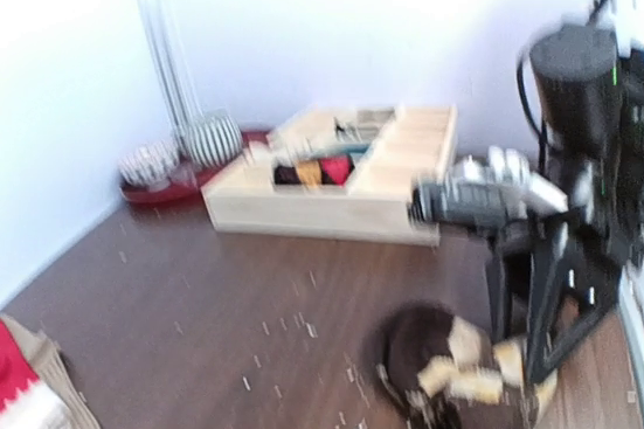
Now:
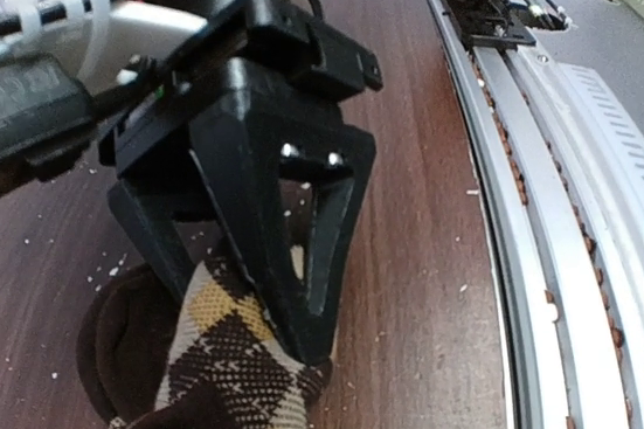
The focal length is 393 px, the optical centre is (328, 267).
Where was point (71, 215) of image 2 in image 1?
[297, 372]
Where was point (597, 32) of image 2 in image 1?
out of view
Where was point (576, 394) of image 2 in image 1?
out of view
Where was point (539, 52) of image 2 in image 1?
out of view
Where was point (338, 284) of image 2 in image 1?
moved
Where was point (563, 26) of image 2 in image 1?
out of view
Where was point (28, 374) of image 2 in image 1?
out of view
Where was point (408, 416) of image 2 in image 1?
out of view
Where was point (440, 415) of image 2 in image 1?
out of view
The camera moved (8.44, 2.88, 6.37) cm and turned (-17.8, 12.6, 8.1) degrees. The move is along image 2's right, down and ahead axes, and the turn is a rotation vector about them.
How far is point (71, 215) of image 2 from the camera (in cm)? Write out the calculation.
Match in image 1: (297, 372)
Lens distortion: too large to triangulate
Estimated depth: about 21.3 cm
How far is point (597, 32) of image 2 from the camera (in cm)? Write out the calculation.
Match in image 1: out of view, so can't triangulate
Estimated depth: about 30.6 cm
